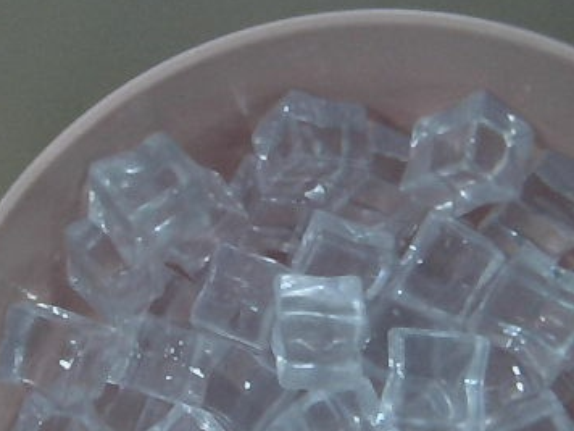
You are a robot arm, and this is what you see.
> Hey, how wide's the ice at column 320, row 334 in millimetres? No need to be exact. Spell it out.
twenty-four millimetres
> In this picture, how far from the camera is the ice at column 320, row 334 in millimetres? No need to be exact. Spell it out.
one hundred ninety-two millimetres
